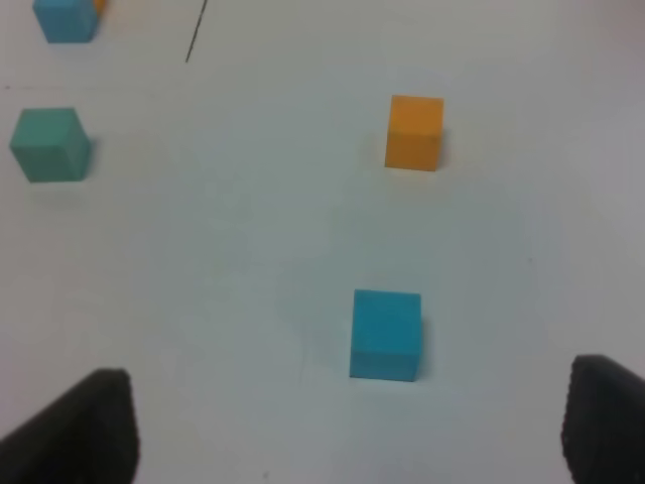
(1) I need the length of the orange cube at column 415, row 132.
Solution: Around 0.06 m.
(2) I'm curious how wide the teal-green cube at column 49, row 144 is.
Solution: Around 0.06 m.
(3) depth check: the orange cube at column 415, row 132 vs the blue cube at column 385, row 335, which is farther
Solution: The orange cube.
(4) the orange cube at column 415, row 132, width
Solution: Around 0.04 m.
